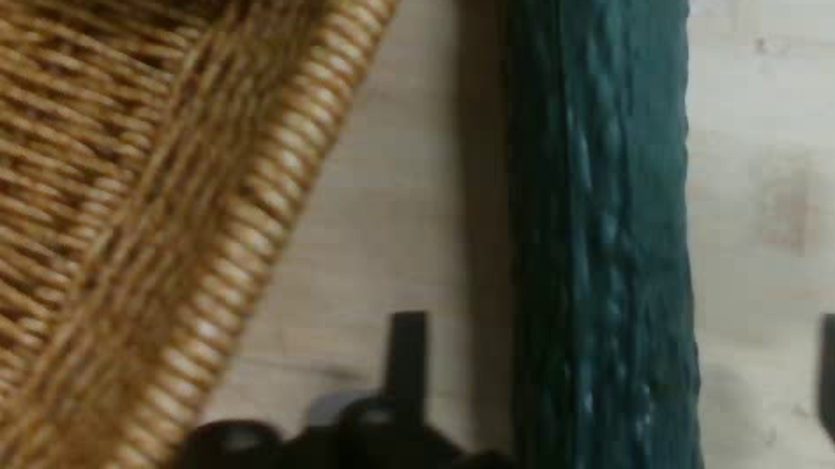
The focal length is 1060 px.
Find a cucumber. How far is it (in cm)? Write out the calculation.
Pixel: (604, 177)
Opposite edges: (506, 130), (688, 126)
Apparent span = √((688 - 506)² + (130 - 126)²) = 182 px
True span ≈ 3.5 cm
Distance from the camera = focal length · true span / apparent span = 1060 · 3.5 / 182 = 20.4 cm
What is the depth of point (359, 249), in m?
0.22
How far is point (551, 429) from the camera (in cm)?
18.4
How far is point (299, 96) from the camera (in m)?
0.15
